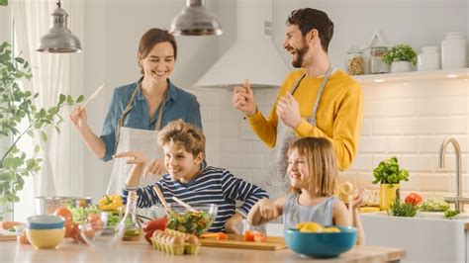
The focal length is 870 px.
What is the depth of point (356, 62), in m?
5.34
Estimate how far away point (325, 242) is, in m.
2.65
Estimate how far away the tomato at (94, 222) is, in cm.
297.5
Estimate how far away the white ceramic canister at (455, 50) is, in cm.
490.2
